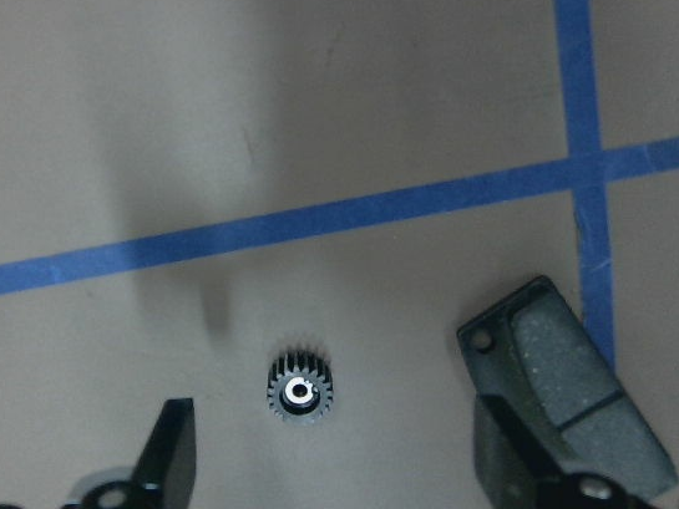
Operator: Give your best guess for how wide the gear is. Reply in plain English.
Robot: I'd put it at 2.0 centimetres.
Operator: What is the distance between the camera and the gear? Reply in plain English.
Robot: Close to 18.8 centimetres.
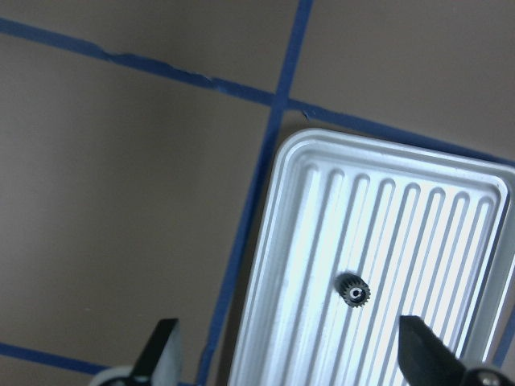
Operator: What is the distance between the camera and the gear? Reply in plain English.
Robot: Close to 29.0 centimetres.
